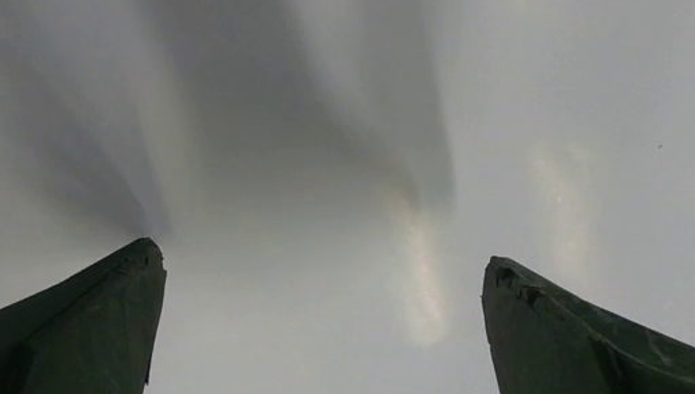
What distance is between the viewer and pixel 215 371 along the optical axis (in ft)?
0.65

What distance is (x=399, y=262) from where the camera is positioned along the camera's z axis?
7.31 inches

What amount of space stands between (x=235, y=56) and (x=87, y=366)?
2.88 inches

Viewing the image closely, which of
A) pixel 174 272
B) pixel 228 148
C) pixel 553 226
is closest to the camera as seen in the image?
pixel 228 148

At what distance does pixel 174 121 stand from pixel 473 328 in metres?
0.13

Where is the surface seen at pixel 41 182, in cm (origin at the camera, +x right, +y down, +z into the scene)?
(-7.6, -0.4, 14.4)

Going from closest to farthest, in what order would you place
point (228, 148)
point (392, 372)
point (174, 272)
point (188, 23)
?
point (188, 23) → point (228, 148) → point (174, 272) → point (392, 372)

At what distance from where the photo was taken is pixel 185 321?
0.596 ft

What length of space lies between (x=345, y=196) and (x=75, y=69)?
0.08 m

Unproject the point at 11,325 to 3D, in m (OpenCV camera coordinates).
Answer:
(-0.052, 0.020, 0.090)

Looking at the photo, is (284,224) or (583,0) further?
(284,224)

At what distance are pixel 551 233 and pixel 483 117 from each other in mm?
55

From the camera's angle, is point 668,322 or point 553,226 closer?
point 553,226

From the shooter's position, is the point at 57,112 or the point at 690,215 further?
the point at 690,215

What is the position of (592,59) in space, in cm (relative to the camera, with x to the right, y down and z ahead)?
(6.5, -3.6, 15.5)

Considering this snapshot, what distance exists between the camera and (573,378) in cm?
9.4

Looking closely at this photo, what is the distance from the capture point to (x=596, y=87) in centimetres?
16.1

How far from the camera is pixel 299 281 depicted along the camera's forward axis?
0.18 m

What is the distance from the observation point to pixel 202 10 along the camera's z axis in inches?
5.00

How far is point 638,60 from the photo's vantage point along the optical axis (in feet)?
0.52

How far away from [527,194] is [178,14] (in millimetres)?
113

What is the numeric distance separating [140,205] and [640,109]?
0.14 meters

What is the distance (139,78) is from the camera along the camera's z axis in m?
0.13
